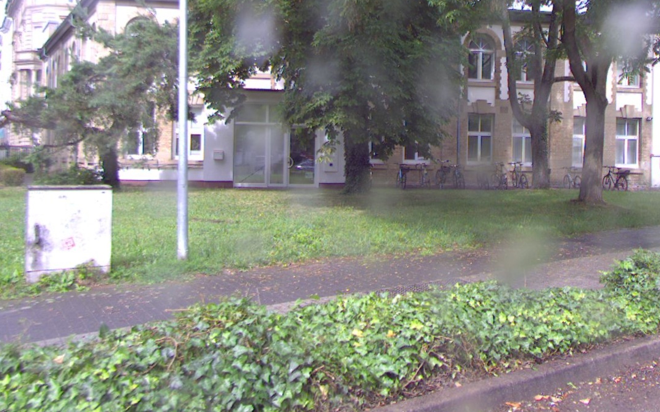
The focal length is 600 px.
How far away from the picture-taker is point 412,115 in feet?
47.0

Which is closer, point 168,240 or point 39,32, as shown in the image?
point 168,240

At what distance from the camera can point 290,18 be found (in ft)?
41.2

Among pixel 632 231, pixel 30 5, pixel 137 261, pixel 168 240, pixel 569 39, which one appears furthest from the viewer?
pixel 30 5

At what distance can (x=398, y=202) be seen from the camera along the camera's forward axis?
15328 millimetres

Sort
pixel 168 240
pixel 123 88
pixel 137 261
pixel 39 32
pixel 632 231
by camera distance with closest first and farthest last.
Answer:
1. pixel 137 261
2. pixel 168 240
3. pixel 632 231
4. pixel 123 88
5. pixel 39 32

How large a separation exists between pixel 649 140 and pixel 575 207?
1664cm

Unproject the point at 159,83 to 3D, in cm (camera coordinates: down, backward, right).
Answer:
(-353, -1836, -506)

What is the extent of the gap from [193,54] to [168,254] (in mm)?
12795

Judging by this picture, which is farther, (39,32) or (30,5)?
(30,5)

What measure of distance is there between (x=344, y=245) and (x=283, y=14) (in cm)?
504

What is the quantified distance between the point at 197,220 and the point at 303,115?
4274 mm

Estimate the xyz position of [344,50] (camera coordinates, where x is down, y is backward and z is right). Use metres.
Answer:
(-2.70, -10.70, 0.27)

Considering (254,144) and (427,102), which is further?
(254,144)

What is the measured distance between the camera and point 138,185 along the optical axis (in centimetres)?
2170

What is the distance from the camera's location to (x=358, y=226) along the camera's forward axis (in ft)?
33.9

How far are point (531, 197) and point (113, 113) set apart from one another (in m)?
12.8

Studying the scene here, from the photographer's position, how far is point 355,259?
314 inches

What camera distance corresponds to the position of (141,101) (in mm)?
18448

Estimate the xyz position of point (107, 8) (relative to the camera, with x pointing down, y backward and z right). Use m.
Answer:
(-7.86, -25.29, -9.09)

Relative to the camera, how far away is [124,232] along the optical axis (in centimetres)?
988

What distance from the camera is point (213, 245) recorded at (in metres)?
7.98

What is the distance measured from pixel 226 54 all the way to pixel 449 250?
38.4 feet
